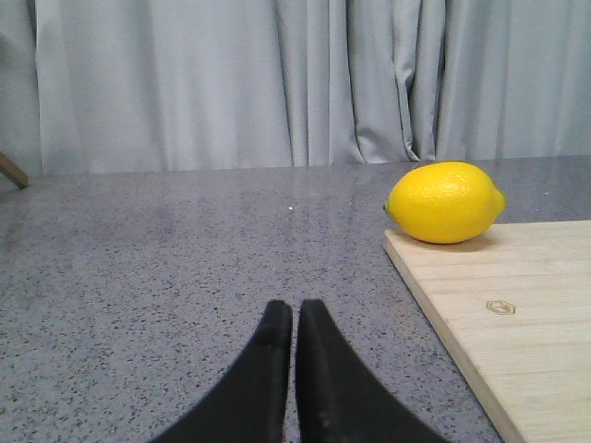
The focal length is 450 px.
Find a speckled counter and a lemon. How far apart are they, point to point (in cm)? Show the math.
Speckled counter: at (184, 258), depth ≈ 40.5 cm
Lemon: at (444, 203), depth ≈ 34.5 cm
Difference in the image plane ≈ 21.7 cm
Depth difference = 40.5 - 34.5 = 6.0 cm
Distance = sqrt(difference in the image plane^2 + depth difference^2) = sqrt(21.7^2 + 6.0^2) = 22.5 cm
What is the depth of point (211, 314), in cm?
31.9
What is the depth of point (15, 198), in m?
0.580
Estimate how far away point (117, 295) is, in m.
0.346
